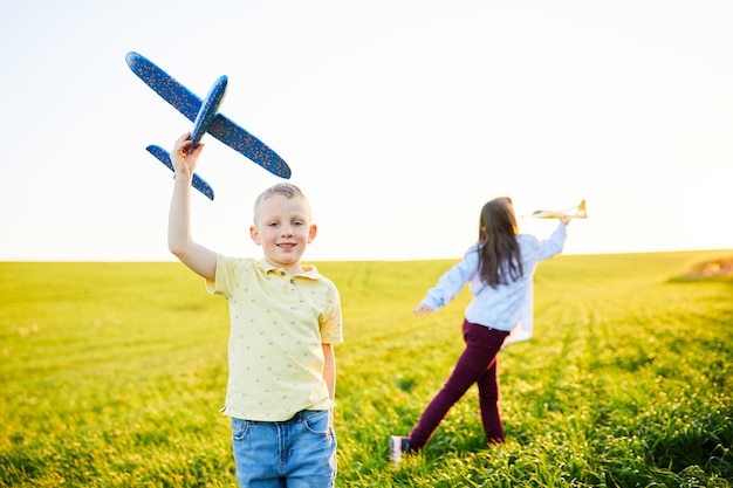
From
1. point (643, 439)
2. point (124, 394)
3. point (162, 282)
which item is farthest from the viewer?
point (162, 282)

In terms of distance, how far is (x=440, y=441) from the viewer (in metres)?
4.62

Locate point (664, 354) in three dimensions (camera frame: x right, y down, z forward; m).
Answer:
(5.14, 1.90, 8.80)

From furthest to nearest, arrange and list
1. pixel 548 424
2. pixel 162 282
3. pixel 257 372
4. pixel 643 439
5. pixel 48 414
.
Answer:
1. pixel 162 282
2. pixel 48 414
3. pixel 548 424
4. pixel 643 439
5. pixel 257 372

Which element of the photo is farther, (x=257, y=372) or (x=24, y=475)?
(x=24, y=475)

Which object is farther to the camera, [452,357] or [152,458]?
[452,357]

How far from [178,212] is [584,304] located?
93.0 feet

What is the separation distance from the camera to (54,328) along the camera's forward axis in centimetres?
2783

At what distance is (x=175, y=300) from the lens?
38375mm

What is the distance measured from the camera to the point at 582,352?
32.9 feet

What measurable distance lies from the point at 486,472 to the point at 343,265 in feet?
185

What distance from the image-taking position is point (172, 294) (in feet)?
132

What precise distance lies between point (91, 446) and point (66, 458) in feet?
0.99

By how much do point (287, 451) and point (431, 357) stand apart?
8.95 meters

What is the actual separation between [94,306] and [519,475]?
37.5 meters

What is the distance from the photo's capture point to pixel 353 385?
843 cm

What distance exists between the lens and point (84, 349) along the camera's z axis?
76.3ft

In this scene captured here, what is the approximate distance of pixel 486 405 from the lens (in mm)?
4480

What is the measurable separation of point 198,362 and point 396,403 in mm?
11681

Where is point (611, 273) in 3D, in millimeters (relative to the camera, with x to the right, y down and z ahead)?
(31907, 3808, 66375)

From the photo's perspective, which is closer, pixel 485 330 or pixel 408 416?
pixel 485 330

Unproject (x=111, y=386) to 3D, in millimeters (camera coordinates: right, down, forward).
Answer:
(-6917, 3880, 13859)

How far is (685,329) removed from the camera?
1176 centimetres
